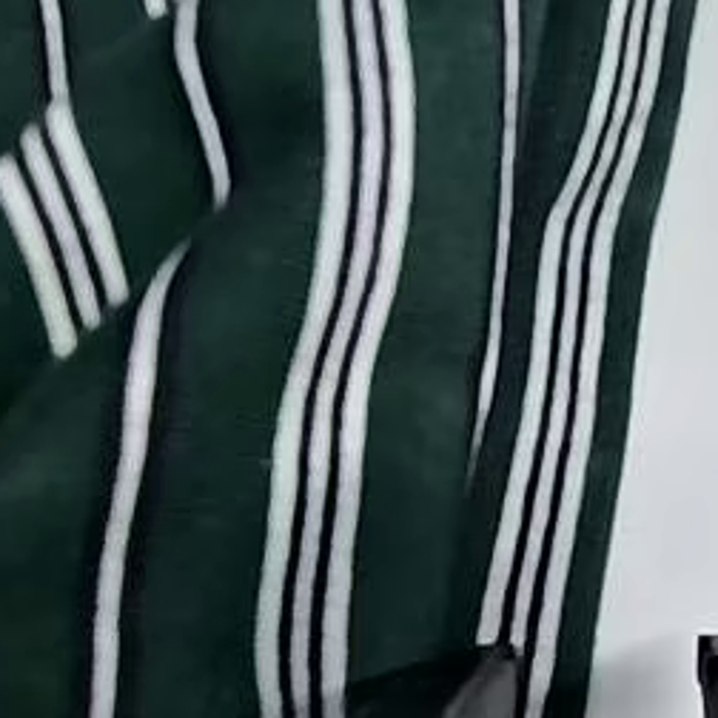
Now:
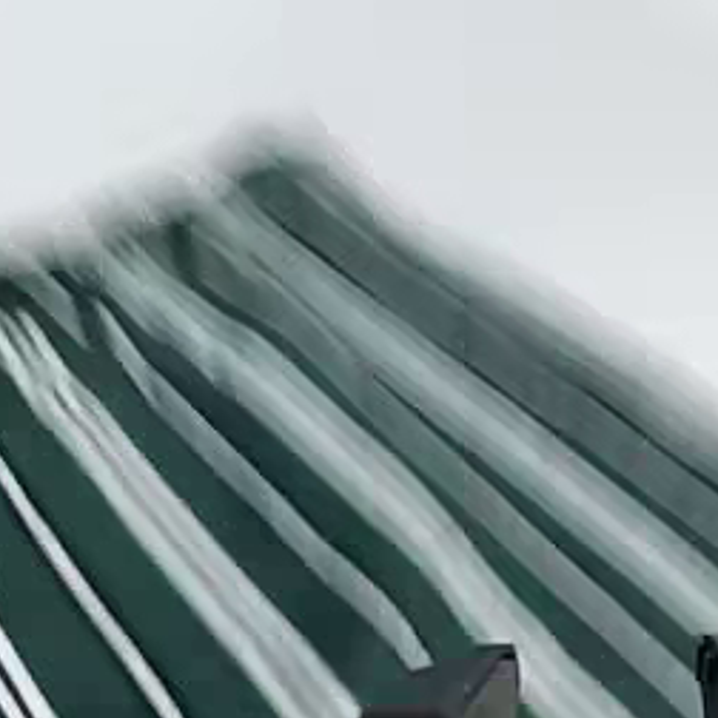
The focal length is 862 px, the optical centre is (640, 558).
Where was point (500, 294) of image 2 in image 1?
out of view
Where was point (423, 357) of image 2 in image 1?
out of view
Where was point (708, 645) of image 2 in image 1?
on the gripper
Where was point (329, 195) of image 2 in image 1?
out of view
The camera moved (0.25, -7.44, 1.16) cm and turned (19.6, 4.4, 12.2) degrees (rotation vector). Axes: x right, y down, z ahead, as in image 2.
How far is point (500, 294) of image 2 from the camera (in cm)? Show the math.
In image 1: out of view, so can't triangulate
Depth ≈ 26.6 cm
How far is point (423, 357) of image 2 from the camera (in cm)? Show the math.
In image 1: out of view, so can't triangulate
Depth ≈ 24.1 cm
